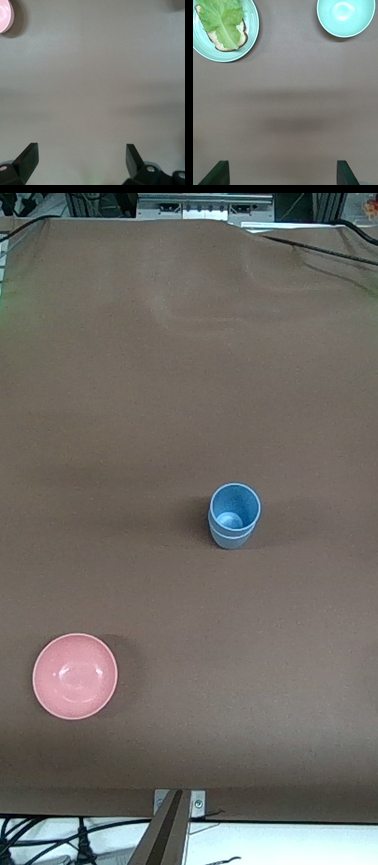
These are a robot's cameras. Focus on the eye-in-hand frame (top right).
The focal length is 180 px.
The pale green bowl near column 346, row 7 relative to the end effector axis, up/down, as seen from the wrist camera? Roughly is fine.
259 mm up.

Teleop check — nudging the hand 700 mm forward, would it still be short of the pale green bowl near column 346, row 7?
No.

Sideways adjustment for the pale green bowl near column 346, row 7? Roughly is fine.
140 mm right.

